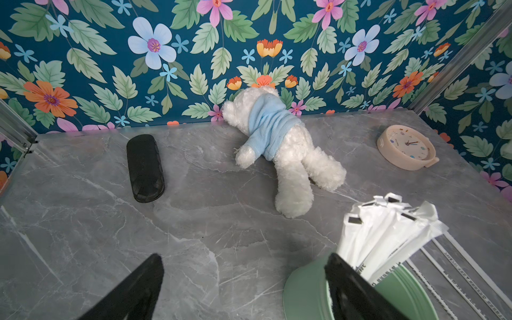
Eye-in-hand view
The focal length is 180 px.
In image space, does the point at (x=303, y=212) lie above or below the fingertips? Above
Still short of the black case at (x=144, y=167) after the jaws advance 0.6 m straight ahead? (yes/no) No
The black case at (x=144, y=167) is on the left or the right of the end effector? Left
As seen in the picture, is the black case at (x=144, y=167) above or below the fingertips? Above
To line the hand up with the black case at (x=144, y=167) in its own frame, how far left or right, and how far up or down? Left: 0.211 m, then down: 0.089 m
